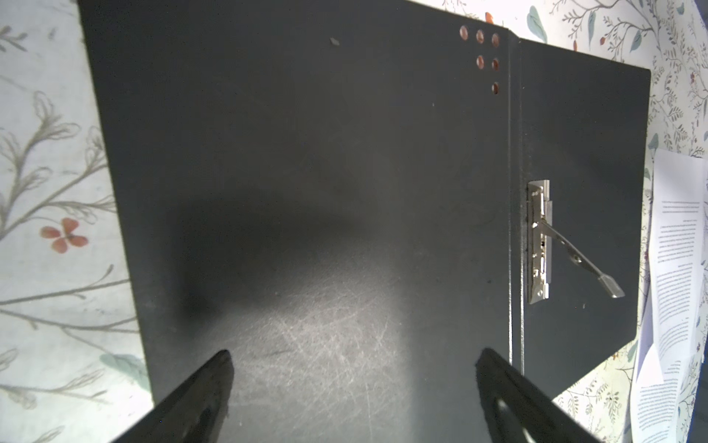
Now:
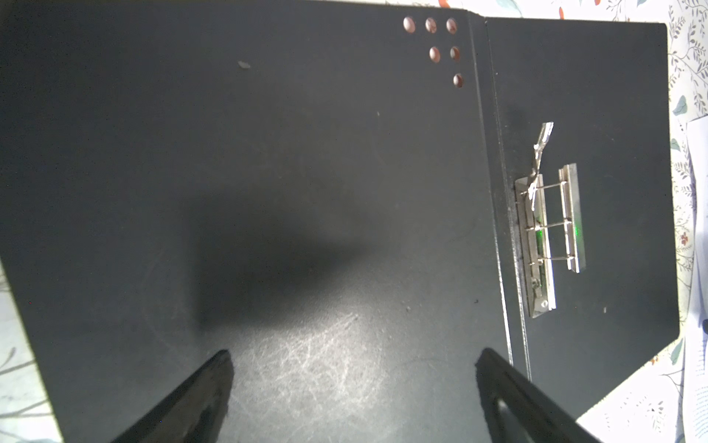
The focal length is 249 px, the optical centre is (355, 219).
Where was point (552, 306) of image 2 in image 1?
[546, 296]
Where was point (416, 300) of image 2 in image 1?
[444, 273]
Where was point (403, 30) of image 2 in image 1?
[459, 37]
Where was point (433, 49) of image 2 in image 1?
[479, 57]
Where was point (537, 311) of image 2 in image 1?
[534, 299]
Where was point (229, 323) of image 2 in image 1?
[294, 270]
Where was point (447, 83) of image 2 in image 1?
[486, 89]
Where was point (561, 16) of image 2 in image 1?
[574, 48]
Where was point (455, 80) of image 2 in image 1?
[492, 87]
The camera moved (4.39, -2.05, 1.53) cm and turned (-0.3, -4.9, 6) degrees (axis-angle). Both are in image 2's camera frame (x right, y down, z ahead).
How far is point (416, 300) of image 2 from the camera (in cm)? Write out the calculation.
Match in image 1: (444, 273)
Lens distortion: small
With the camera's turn undone = (444, 273) rotated by (0.3, 4.9, -6) degrees = (474, 263)
Disparity in x = 474 − 416 = 58 px
Pixels from centre = 474 − 355 = 119 px
Depth = (focal length × move right − pixels from centre × move ahead) ÷ disparity = (249 × 4.39 − 119 × 1.53) ÷ 58 = (1093.11 − 182.07) ÷ 58 = 911.04 ÷ 58 = 15.7 cm
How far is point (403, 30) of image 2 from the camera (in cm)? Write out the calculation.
Match in image 1: (459, 37)
Lens distortion: small, but non-square pixels can throw off triangulation
Depth by eye ≈ 15.1 cm
